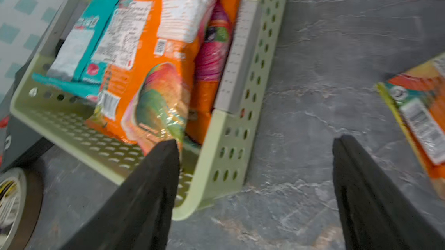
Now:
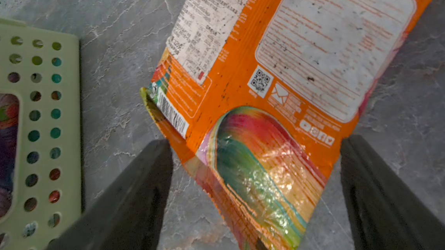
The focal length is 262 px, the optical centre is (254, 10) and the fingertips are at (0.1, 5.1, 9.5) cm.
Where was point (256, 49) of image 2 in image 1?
out of view
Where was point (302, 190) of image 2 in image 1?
out of view
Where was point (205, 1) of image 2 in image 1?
out of view
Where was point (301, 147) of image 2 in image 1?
out of view
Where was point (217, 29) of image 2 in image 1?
out of view
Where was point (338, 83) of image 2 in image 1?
out of view
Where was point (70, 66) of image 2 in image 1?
[280, 13]
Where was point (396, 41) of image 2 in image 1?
out of view
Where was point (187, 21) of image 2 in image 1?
out of view
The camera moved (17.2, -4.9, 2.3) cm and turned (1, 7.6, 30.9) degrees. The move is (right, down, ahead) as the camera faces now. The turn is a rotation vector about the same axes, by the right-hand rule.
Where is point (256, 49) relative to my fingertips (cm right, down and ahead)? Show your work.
In image 1: out of view, so can't triangulate
Depth ≈ 14.9 cm
Right of the camera = (x − centre x) × depth / focal length = (256 − 254) × 14.9 / 262 = 0.1 cm
Down from the camera = (y − centre y) × depth / focal length = (49 − 10) × 14.9 / 262 = 2.2 cm
Offset = (right, down, depth) − fingertips = (0.1, 2.2, 14.9) − (0.1, 5.1, 9.5) = (0.0, -2.9, 5.4) cm
Would the fingertips close on that exact spot? no
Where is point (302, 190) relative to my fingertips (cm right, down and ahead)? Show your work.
In image 1: out of view, so can't triangulate
Depth ≈ 12.4 cm
Right of the camera ≈ 2.3 cm
Down from the camera ≈ 8.0 cm
Offset = (right, down, depth) − fingertips = (2.3, 8.0, 12.4) − (0.1, 5.1, 9.5) = (2.2, 2.9, 2.9) cm
Would the fingertips close on that exact spot? no
